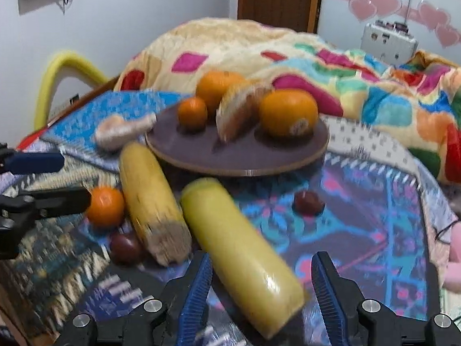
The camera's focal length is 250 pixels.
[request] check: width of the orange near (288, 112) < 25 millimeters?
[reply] No.
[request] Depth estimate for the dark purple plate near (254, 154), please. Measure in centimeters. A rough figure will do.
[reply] 24 centimeters.
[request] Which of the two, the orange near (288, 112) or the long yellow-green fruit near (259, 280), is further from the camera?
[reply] The orange.
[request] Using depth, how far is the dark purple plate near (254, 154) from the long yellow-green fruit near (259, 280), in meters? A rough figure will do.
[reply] 0.14 meters.
